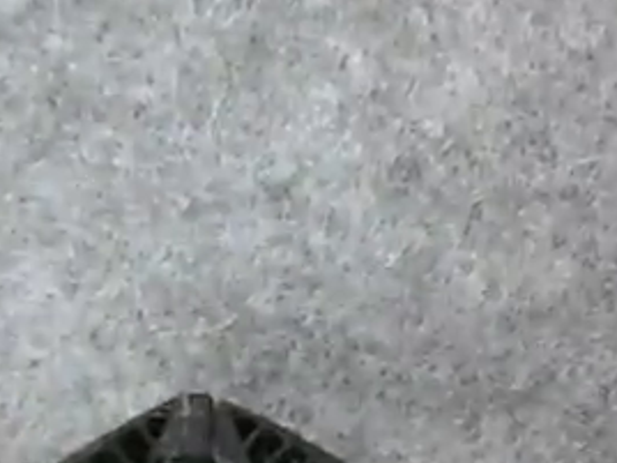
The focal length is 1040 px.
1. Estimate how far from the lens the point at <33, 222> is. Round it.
around 5 in
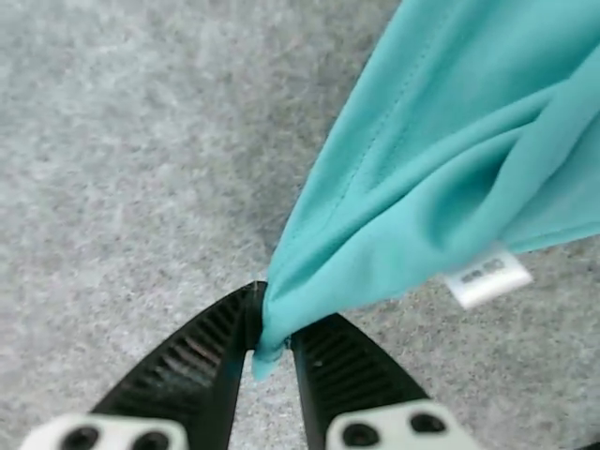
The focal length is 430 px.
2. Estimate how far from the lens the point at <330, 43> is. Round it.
around 4 in
